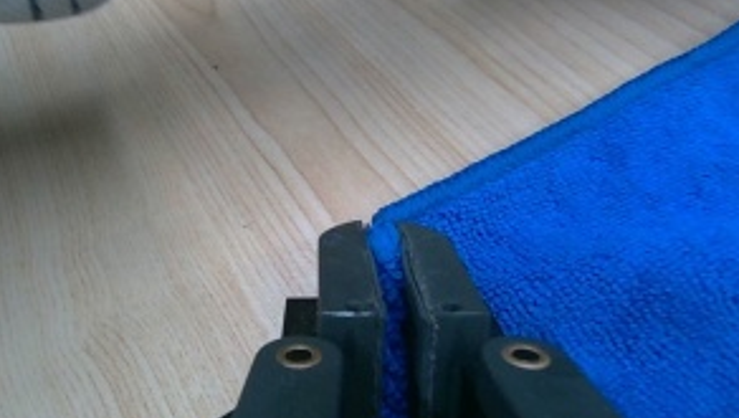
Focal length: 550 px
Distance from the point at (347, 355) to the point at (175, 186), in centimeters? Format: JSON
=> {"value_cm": 9.6}
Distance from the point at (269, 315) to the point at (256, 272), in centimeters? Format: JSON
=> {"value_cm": 1.3}
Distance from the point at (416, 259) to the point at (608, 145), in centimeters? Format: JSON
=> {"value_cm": 7.8}
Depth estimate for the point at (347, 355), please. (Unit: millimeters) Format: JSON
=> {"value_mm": 76}
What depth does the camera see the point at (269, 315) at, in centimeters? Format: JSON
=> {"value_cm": 12.8}
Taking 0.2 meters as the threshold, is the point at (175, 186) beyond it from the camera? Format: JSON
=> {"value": false}
